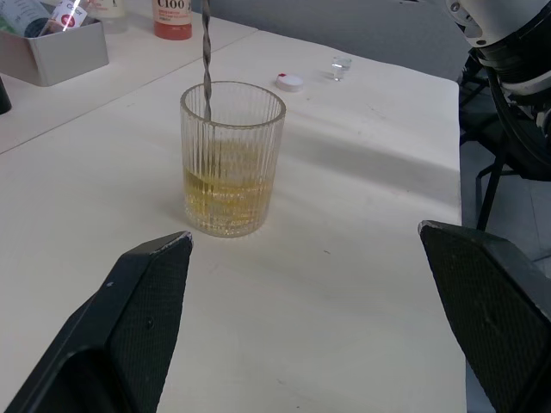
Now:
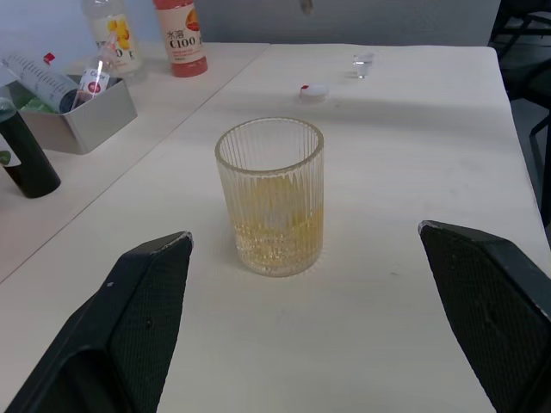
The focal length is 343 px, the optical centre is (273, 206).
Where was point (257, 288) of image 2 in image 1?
[196, 242]
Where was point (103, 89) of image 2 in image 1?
[77, 25]
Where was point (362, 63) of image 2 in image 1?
[340, 66]
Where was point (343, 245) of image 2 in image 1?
[286, 220]
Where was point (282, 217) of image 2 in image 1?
[233, 174]
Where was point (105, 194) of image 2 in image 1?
[59, 129]
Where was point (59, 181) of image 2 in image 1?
[10, 107]
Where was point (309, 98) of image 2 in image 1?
[284, 86]
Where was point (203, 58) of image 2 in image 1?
[189, 25]
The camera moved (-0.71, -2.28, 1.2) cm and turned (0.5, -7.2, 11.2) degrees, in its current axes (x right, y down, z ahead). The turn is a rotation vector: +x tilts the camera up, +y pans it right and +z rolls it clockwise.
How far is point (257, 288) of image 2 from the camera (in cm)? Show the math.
In image 1: (196, 242)
Lens distortion: small
With the camera's turn undone = (196, 242) rotated by (-0.5, 7.2, -11.2) degrees = (248, 254)
Disparity in y = 254 − 288 = -34 px
Pixels from centre = 254 − 206 = 48 px
Depth = (focal length × move down − pixels from centre × move ahead) / disparity = (343 × (-2.28) − 48 × 1.2) / (-34) = (-782.04 − 57.6) / (-34) = -839.64 / (-34) = 24.7 cm
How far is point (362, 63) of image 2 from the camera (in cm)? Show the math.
In image 1: (340, 66)
Lens distortion: small
With the camera's turn undone = (340, 66) rotated by (-0.5, 7.2, -11.2) degrees = (356, 51)
Disparity in y = 51 − 63 = -12 px
Pixels from centre = 51 − 206 = -155 px
Depth = (focal length × move down − pixels from centre × move ahead) / disparity = (343 × (-2.28) − (-155) × 1.2) / (-12) = (-782.04 − (-186)) / (-12) = -596.04 / (-12) = 49.7 cm
